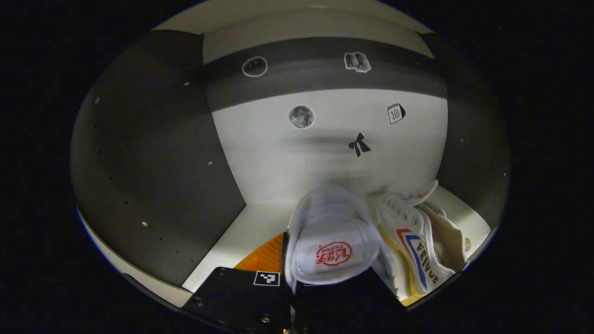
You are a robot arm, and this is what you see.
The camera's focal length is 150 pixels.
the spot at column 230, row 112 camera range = 223 mm
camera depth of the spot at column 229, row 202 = 273 mm
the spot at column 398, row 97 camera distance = 194 mm
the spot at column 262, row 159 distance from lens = 270 mm
